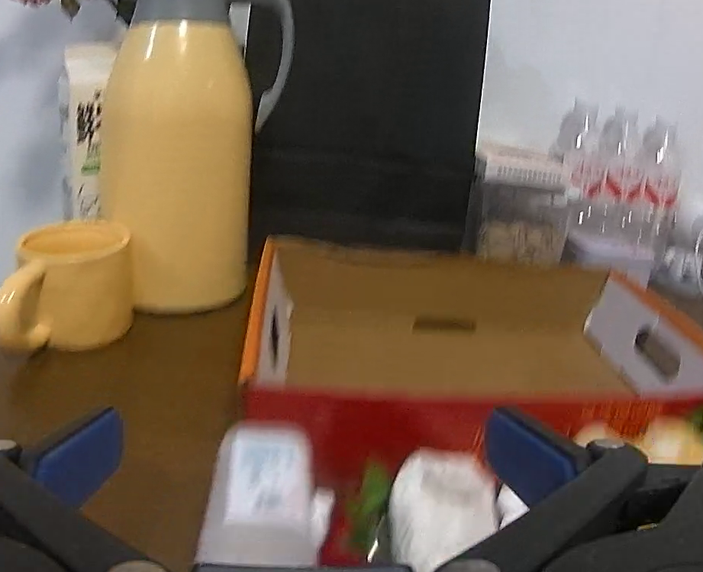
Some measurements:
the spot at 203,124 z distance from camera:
17.7 inches.
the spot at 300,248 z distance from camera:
19.0 inches.
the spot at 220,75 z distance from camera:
17.7 inches.
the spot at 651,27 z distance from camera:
25.4 inches.
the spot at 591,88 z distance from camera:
26.7 inches.
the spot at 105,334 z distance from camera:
16.6 inches.
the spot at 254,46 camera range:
22.2 inches.
